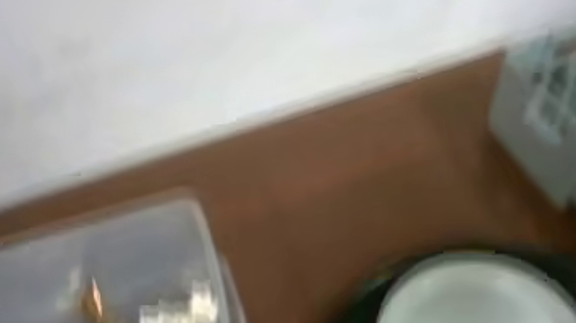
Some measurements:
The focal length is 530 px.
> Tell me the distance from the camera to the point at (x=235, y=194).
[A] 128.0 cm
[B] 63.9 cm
[B]
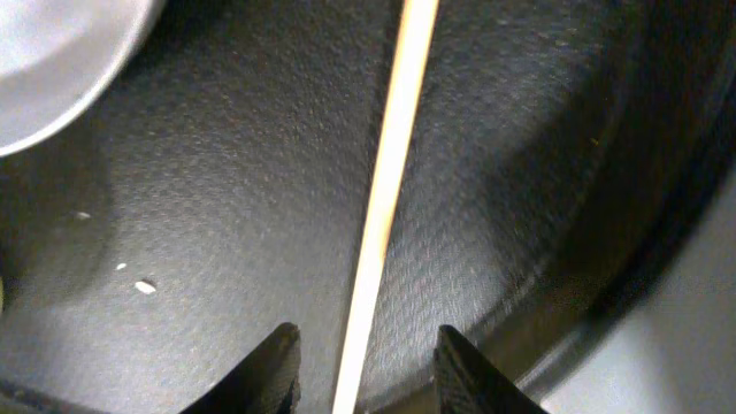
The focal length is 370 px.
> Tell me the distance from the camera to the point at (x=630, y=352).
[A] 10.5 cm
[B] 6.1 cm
[A]
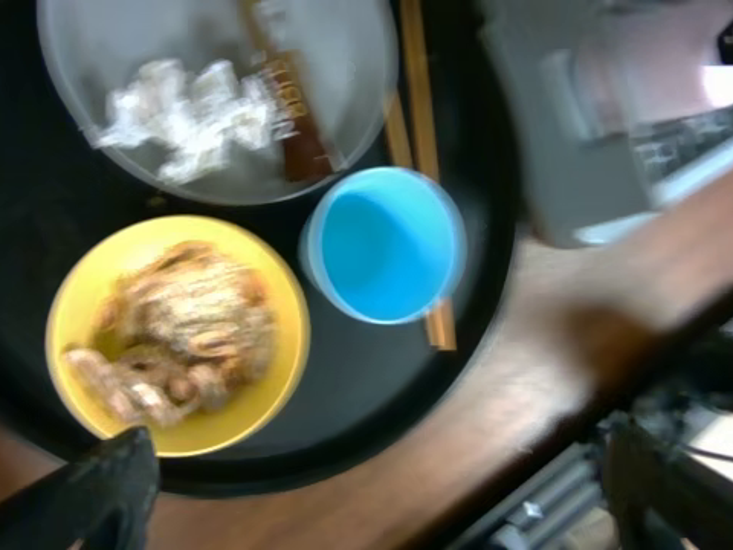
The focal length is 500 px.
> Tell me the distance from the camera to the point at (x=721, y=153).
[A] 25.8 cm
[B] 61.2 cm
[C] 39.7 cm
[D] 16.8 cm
[C]
